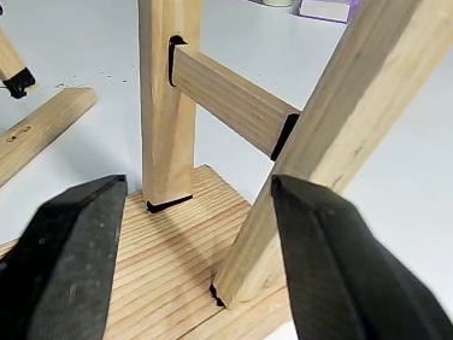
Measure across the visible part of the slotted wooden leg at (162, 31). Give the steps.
True span ≈ 3.4 cm
Edges: (140, 31), (199, 31)
Apparent span = 199 - 140 = 59 px
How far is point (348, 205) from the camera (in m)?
0.08
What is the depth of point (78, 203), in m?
0.08
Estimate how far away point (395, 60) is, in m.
0.11
